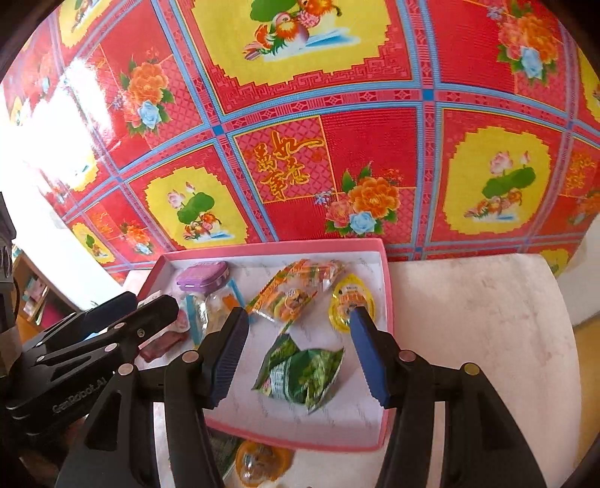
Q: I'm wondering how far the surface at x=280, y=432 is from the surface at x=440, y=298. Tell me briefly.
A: distance from the surface at x=440, y=298 to the surface at x=280, y=432 is roughly 174 mm
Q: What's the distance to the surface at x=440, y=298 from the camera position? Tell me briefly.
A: The camera is separated from the surface at x=440, y=298 by 176 mm.
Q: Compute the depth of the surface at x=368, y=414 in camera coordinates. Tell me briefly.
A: The camera sees the surface at x=368, y=414 at a depth of 131 mm.
